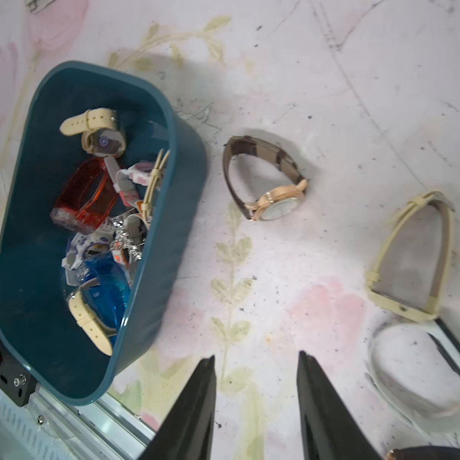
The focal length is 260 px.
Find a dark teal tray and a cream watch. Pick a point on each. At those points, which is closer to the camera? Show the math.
Dark teal tray: at (41, 334), depth ≈ 25.3 cm
Cream watch: at (419, 313), depth ≈ 15.1 cm
Comparison: 15.1 < 25.3
Answer: cream watch
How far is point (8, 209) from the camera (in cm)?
23.3
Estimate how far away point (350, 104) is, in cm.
19.5
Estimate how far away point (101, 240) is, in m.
0.25
